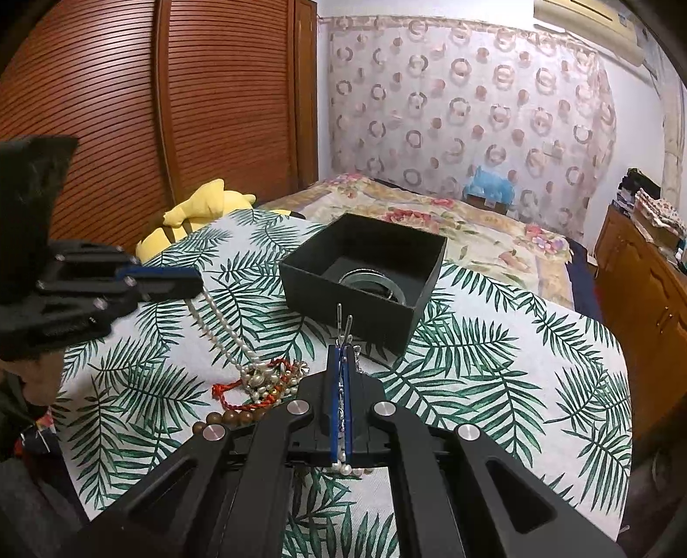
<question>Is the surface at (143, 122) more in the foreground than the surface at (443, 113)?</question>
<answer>yep</answer>
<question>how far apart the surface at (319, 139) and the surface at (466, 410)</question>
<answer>2.48 m</answer>
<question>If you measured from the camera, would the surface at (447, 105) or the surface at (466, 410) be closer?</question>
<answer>the surface at (466, 410)</answer>
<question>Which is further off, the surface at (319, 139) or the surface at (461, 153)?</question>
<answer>the surface at (319, 139)</answer>
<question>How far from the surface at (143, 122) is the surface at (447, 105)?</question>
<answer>1.87 m</answer>
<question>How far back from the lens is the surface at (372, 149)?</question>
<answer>2.06 m</answer>
